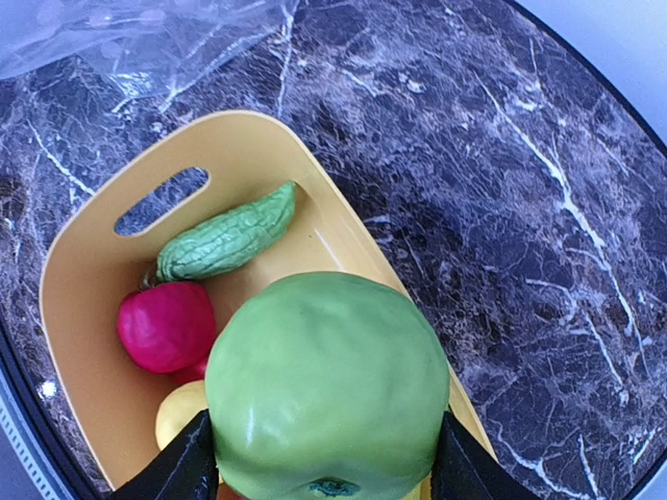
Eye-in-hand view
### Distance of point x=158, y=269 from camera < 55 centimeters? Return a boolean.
True

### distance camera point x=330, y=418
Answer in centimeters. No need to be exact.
7

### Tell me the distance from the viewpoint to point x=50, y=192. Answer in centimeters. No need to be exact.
34

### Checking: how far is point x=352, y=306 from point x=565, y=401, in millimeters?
275

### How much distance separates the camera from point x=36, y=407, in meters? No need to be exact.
0.31

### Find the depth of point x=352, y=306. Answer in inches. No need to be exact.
3

